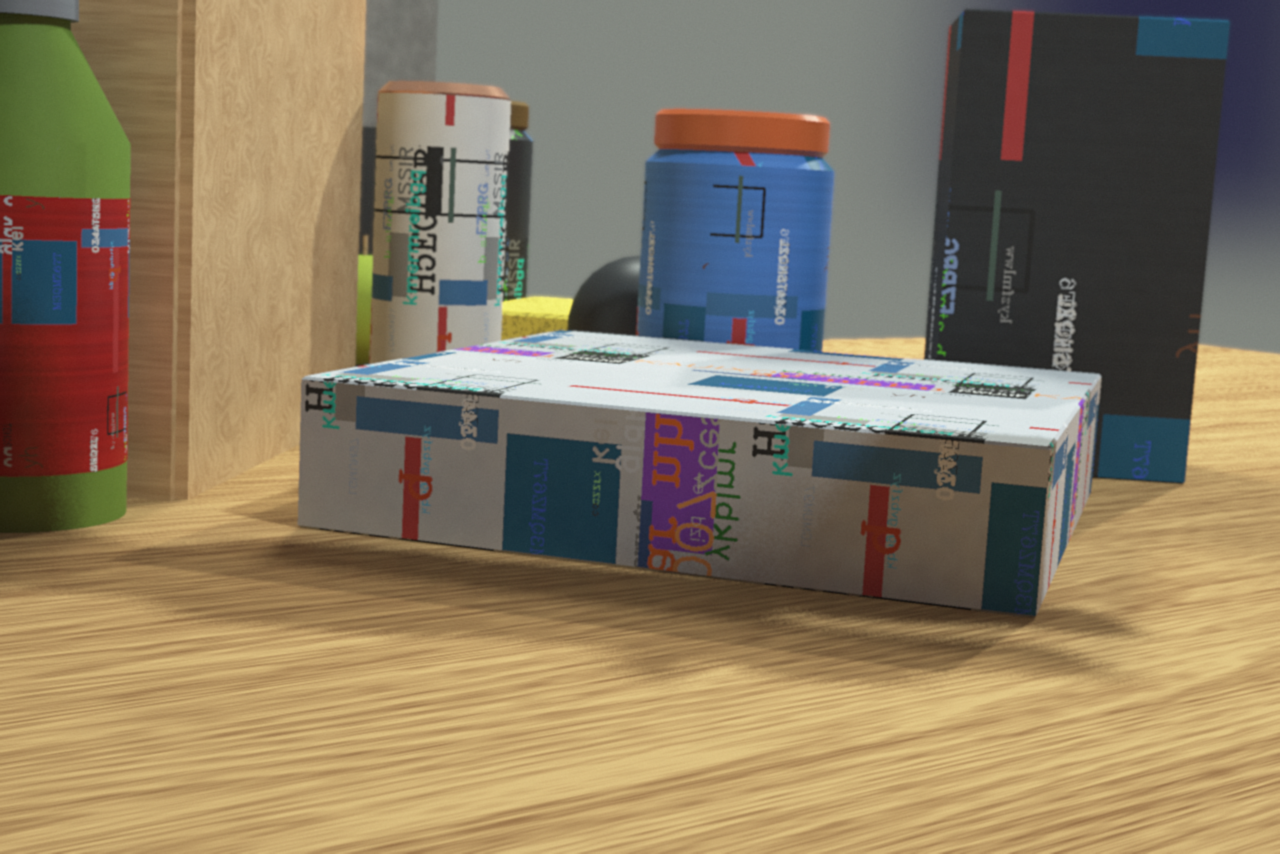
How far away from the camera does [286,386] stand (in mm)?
604

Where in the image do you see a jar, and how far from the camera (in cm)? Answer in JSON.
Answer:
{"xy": [736, 229], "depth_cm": 64.0}

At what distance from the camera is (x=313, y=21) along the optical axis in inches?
23.92

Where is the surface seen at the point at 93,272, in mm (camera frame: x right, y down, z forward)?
(-144, -41, 459)

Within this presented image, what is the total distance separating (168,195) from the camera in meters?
0.50

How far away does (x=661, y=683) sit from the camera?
0.35 metres

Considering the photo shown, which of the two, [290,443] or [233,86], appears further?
[290,443]

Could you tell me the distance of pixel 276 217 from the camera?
580mm

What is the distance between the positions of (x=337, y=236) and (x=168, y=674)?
34.1 cm

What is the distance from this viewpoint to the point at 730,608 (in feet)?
1.36

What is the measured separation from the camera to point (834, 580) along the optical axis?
435 millimetres

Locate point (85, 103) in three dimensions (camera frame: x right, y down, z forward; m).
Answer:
(-0.146, -0.085, 0.457)

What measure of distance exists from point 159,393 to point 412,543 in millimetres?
96

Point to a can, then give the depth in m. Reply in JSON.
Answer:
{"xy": [438, 218], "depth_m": 0.679}

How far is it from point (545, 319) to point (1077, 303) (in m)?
0.29

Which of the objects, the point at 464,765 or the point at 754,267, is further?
the point at 754,267

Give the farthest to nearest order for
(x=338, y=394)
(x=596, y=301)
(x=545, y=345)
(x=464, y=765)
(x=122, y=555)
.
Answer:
(x=596, y=301) → (x=545, y=345) → (x=338, y=394) → (x=122, y=555) → (x=464, y=765)

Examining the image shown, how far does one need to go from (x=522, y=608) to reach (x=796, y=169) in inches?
11.33

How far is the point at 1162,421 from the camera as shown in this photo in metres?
0.64
